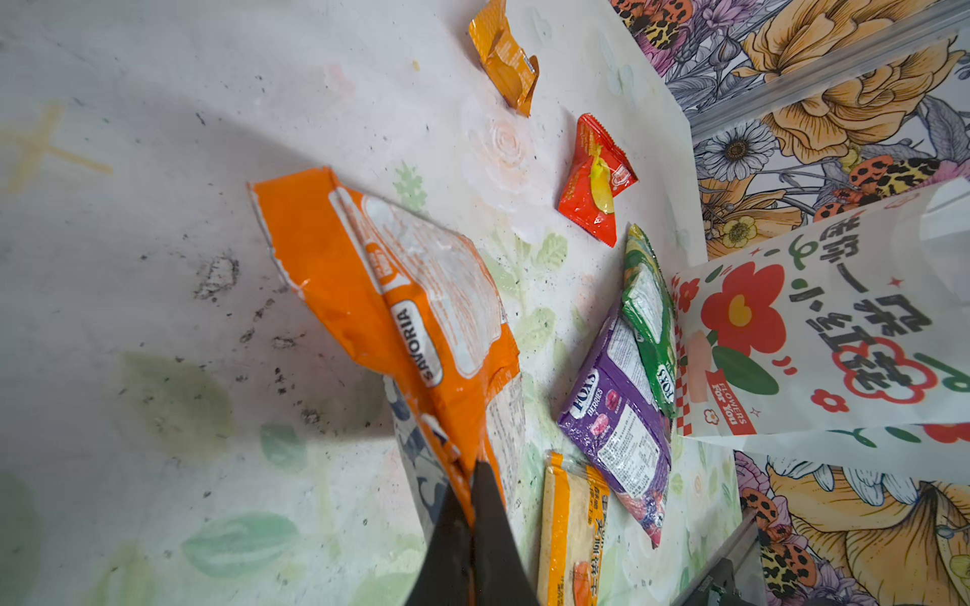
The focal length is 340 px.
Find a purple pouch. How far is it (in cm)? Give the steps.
Location: (614, 421)
Edges: (587, 355), (658, 544)
Size in the image = √((658 − 587)² + (544 − 355)²) = 202 px
Actual size ≈ 15.9 cm
Depth = focal length × actual size ÷ size in the image = 340 × 15.9 ÷ 202 = 26.8 cm
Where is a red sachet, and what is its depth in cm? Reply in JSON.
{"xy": [601, 175], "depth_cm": 30.9}
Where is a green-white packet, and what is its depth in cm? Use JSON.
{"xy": [648, 306], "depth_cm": 31.4}
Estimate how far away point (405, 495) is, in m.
0.17
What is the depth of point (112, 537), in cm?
10.2
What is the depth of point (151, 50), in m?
0.12
